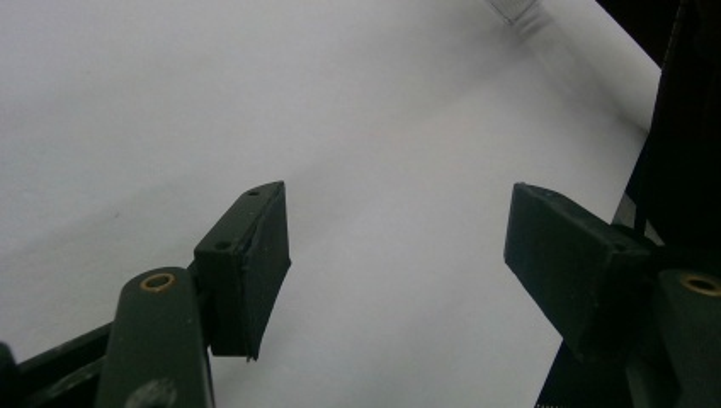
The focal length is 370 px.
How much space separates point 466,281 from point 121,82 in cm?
19.0

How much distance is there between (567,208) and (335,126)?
0.448 feet

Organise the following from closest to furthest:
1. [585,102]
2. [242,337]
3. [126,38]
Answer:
[242,337] < [126,38] < [585,102]

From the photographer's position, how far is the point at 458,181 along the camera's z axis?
0.740 ft

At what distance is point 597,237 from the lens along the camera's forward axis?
2.94 inches

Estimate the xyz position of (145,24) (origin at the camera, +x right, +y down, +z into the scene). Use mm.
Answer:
(-104, -87, 177)

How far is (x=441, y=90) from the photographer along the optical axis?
0.26m

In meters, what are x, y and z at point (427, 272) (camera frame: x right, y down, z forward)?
(0.034, 0.035, 0.188)

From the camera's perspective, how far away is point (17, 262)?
0.393ft

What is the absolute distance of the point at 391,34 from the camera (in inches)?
10.14

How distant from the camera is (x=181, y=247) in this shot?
0.468ft

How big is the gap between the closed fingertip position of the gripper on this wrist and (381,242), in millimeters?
74

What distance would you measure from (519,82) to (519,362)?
0.22 metres

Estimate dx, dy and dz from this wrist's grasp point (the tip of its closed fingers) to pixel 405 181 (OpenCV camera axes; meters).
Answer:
(0.015, -0.015, 0.095)

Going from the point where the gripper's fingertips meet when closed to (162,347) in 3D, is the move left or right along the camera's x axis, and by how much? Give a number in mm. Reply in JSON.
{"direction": "left", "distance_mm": 39}

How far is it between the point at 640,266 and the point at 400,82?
19.5 cm

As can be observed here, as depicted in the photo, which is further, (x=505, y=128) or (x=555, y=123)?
(x=555, y=123)

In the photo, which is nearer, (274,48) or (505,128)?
(274,48)

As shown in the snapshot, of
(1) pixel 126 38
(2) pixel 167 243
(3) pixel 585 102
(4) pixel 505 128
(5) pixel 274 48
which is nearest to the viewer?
(2) pixel 167 243

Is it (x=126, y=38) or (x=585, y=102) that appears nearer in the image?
(x=126, y=38)

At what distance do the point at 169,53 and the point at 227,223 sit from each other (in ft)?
0.45

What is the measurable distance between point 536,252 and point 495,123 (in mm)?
194

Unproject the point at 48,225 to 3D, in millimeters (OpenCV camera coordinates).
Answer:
(-109, 7, 127)

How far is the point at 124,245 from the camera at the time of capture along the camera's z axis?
0.14 meters

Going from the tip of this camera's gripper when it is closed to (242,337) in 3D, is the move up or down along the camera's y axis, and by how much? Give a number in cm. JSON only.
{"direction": "down", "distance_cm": 2.5}

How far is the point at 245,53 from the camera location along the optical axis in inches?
7.69

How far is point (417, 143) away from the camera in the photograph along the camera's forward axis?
223 millimetres
